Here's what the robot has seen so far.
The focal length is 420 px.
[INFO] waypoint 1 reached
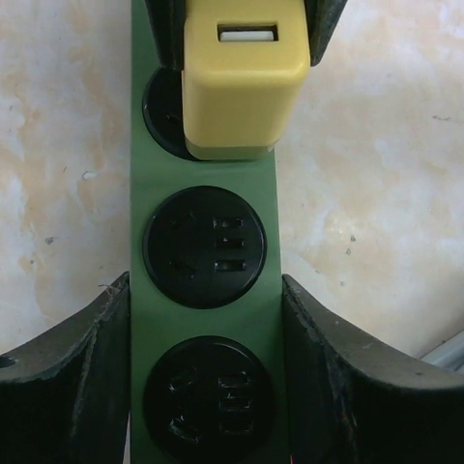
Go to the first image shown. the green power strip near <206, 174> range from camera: 5.1 inches.
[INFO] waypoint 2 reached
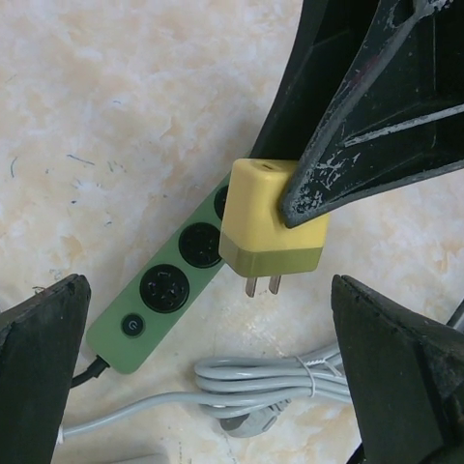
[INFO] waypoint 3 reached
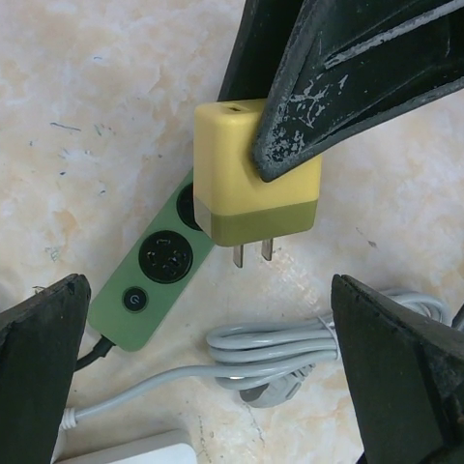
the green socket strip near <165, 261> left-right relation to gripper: Left.
